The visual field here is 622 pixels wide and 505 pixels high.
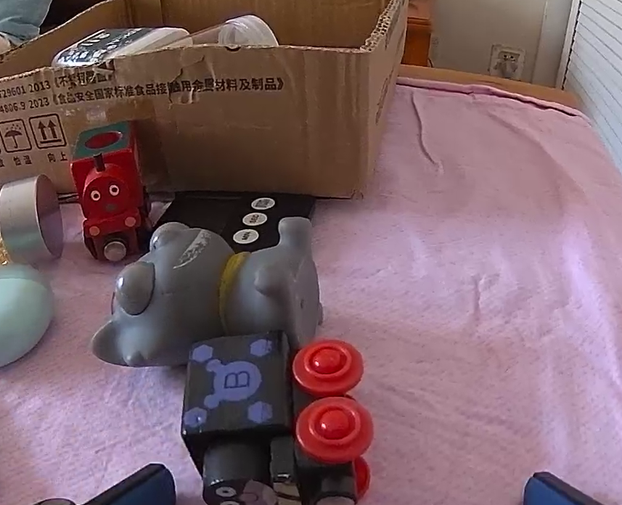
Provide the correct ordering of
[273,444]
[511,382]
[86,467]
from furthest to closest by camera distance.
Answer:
[511,382] → [86,467] → [273,444]

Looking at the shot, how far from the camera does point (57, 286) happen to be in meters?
0.225

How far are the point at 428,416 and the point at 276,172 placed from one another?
5.43 inches

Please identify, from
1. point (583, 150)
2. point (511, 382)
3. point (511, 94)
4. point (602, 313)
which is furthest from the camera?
point (511, 94)

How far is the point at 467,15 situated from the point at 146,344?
4.202 feet

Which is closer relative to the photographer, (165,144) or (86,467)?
(86,467)

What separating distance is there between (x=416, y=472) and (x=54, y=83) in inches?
9.38

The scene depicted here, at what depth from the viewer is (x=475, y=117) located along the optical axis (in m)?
0.353

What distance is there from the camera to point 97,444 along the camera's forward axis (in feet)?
0.522

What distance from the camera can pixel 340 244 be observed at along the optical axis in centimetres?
23.7

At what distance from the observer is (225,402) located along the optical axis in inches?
5.43

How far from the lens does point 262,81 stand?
226mm

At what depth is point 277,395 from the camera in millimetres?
138

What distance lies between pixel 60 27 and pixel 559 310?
0.394 metres

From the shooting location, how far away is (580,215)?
0.247 m

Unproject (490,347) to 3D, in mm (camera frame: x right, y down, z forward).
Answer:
(65, 33, 185)

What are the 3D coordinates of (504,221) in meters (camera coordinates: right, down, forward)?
(0.093, -0.017, 0.253)

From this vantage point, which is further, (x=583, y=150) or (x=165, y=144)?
(x=583, y=150)

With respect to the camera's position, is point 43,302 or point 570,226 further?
point 570,226

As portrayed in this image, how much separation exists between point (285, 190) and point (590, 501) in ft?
0.639

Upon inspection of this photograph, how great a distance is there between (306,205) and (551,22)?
119.5 centimetres

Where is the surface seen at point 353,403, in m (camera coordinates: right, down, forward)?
(0.011, 0.038, 0.134)

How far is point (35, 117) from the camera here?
0.253 m
